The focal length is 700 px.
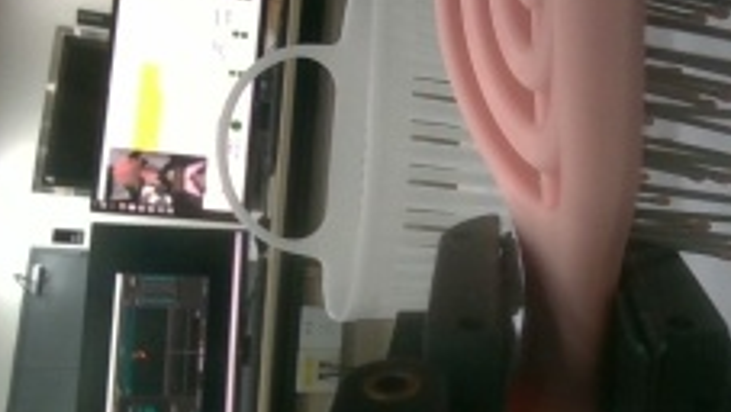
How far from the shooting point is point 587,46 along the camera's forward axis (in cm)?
7.0

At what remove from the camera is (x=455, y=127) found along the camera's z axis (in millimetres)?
222

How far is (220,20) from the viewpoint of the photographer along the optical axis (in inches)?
72.37

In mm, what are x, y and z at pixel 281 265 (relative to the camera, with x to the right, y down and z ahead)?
(-158, 119, 1429)

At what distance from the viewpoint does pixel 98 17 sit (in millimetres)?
4345

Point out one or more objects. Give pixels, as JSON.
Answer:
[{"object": "white slotted plastic basket", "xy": [362, 152]}]

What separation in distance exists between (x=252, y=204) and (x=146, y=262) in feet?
0.920

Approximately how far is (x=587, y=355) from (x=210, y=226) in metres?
1.761

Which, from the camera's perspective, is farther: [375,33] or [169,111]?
[169,111]

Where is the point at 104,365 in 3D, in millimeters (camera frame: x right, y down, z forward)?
(-594, 373, 1727)

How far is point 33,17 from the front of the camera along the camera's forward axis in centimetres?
428.7

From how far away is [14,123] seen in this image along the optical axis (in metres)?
4.201

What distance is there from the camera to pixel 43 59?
4.275m

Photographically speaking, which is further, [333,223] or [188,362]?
[188,362]

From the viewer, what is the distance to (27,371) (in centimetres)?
409.4

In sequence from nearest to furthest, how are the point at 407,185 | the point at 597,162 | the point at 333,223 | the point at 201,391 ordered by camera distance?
the point at 597,162 → the point at 407,185 → the point at 333,223 → the point at 201,391

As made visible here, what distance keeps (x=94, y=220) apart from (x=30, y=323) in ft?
8.896

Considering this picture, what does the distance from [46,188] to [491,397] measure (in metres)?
4.458
